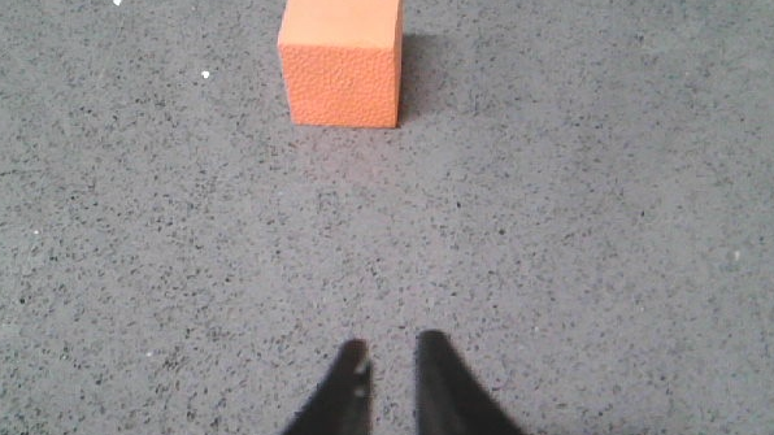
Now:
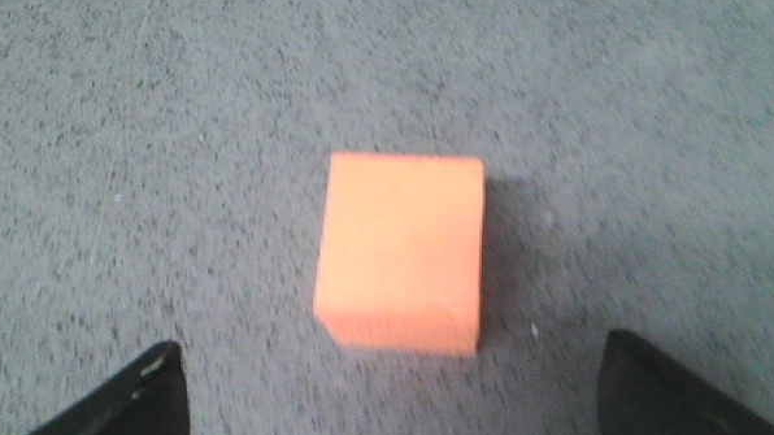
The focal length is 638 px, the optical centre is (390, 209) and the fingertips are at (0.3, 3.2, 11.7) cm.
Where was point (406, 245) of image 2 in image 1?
[345, 12]
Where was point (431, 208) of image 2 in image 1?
out of view
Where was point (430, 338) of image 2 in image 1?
[361, 94]
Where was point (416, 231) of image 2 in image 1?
[352, 5]
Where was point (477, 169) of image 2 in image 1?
out of view
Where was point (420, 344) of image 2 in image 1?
[354, 112]
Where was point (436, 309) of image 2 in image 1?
[365, 43]
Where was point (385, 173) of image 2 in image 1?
out of view
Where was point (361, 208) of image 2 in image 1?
out of view
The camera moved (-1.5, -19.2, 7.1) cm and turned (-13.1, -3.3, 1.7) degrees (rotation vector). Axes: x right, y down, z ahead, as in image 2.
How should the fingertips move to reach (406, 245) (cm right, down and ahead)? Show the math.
Match in image 1: (345, 12)
Lens distortion: small
Corrected for the turn = (345, 12) rotated by (13.1, 3.3, -1.7) degrees = (370, -161)
Parallax in y = -161 − 245 = -406 px
Pixels from centre = -161 − 209 = -370 px
Depth = (focal length × move down − pixels from centre × move ahead) ÷ parallax = (638 × (-19.2) − (-370) × 7.1) ÷ (-406) = (-12249.6 − (-2627)) ÷ (-406) = -9622.6 ÷ (-406) = 23.7 cm
Right of the camera = (x − centre x) × depth ÷ focal length = (406 − 390) × 23.7 ÷ 638 = 0.6 cm
Down from the camera = (y − centre y) × depth ÷ focal length = (245 − 209) × 23.7 ÷ 638 = 1.3 cm
Offset = (right, down, depth) − fingertips = (0.6, 1.3, 23.7) − (0.3, 3.2, 11.7) = (0.3, -1.9, 12.0) cm
If I closed now, would that point be between the fingertips? no
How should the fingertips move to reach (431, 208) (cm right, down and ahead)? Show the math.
Match in image 1: out of view, so can't triangulate
Depth ≈ 24.1 cm
Right of the camera = (x − centre x) × depth ÷ focal length = (431 − 390) × 24.1 ÷ 638 = 1.5 cm
Down from the camera = (y − centre y) × depth ÷ focal length = (208 − 209) × 24.1 ÷ 638 = 0.0 cm
Offset = (right, down, depth) − fingertips = (1.5, 0.0, 24.1) − (0.3, 3.2, 11.7) = (1.2, -3.2, 12.4) cm
If I closed now, would that point be between the fingertips? no
